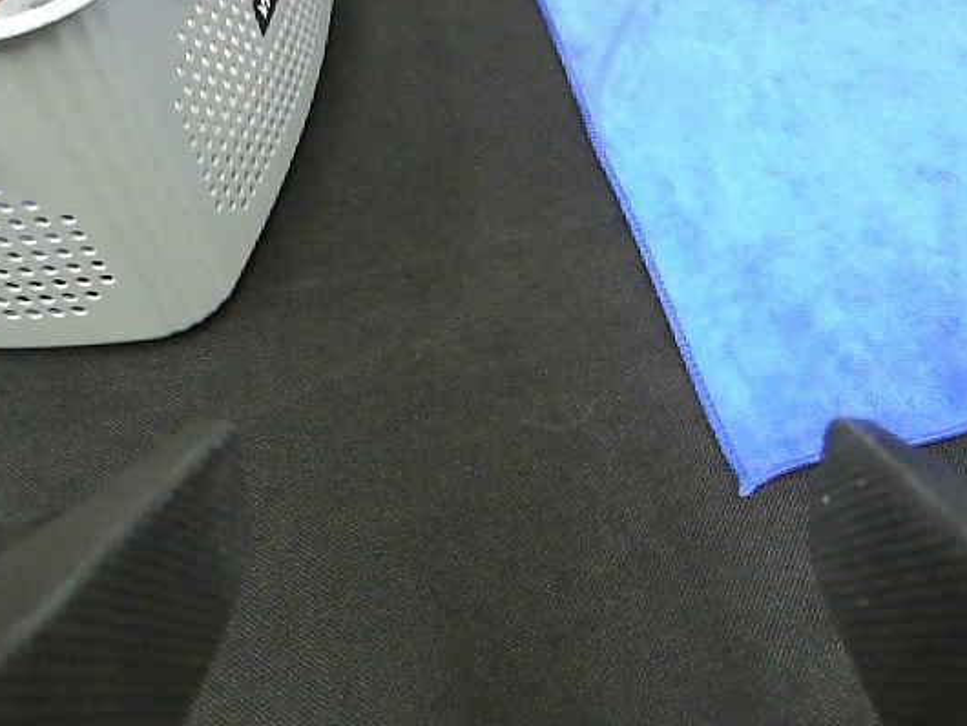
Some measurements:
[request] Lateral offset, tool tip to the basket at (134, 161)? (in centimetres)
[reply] 16 centimetres to the left, approximately.
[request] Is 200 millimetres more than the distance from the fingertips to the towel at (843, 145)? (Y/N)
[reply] N
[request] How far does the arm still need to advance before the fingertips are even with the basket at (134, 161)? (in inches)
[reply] Close to 10 inches.
